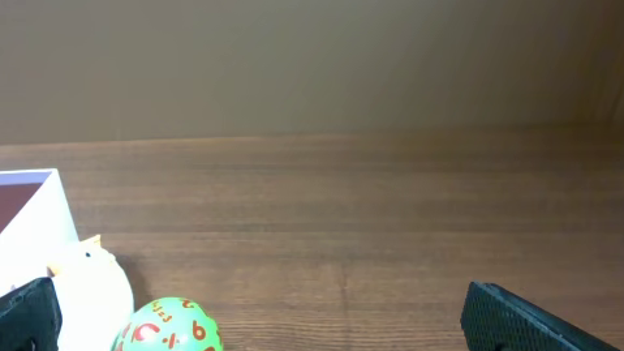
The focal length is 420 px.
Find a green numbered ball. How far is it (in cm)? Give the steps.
Location: (168, 342)
Opposite edges: (116, 339), (220, 339)
Size in pixels = 220 - 116 = 104 px
Real size ≈ 6.1 cm
Distance from the camera = focal length * real size / size in pixels = 420 * 6.1 / 104 = 24.6 cm
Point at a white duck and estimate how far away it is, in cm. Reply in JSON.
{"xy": [89, 302], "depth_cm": 27.1}
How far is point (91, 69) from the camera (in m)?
0.60
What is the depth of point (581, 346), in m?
0.06
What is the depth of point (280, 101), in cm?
62.3
